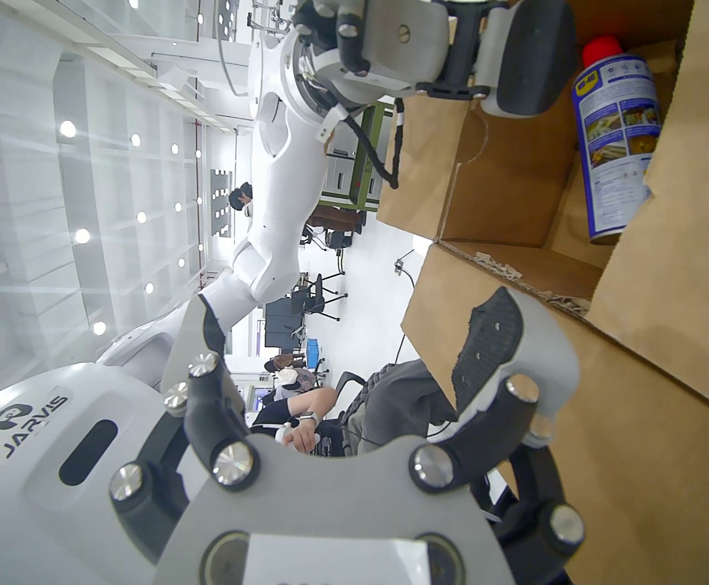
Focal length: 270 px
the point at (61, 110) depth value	3.09 metres.
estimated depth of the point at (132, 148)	4.25 metres.
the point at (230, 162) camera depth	5.78 metres.
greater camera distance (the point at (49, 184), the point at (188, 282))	The point at (188, 282).
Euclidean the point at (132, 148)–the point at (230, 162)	1.89 metres.
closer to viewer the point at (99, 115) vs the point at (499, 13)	The point at (499, 13).
